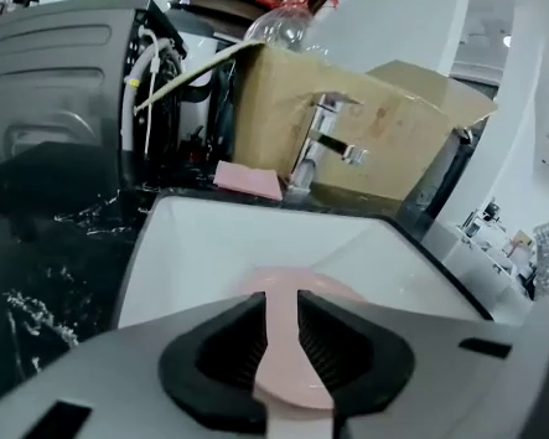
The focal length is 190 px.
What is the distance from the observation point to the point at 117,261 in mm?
122

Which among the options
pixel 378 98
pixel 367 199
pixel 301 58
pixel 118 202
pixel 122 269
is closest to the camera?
pixel 122 269

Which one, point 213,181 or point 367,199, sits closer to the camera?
point 213,181

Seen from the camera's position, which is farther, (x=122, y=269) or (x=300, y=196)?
(x=300, y=196)

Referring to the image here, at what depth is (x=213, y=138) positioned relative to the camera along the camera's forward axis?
4.265ft

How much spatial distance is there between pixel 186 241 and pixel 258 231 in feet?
0.371

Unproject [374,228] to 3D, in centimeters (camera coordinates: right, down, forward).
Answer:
(22.1, 2.4, 38.6)

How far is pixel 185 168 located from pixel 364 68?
1.210 meters

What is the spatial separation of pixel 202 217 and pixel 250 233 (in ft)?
0.266

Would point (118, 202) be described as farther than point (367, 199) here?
No

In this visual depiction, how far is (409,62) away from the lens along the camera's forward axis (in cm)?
58.8

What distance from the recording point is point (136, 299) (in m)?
0.128

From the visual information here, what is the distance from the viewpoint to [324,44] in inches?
47.65

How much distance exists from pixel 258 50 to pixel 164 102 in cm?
50.1

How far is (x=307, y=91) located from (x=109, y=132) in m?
0.452

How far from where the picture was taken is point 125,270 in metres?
0.120

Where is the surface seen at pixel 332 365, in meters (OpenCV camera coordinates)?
(0.027, 0.070, 0.077)

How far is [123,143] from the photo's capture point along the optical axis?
1.167 feet

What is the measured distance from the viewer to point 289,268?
1.149ft

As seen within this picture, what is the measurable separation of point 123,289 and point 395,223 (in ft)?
1.491

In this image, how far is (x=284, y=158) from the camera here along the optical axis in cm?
36.4

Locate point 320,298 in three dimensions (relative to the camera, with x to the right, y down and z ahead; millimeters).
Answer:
(25, 45, 102)

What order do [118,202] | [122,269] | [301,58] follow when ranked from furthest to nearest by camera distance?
[301,58], [118,202], [122,269]
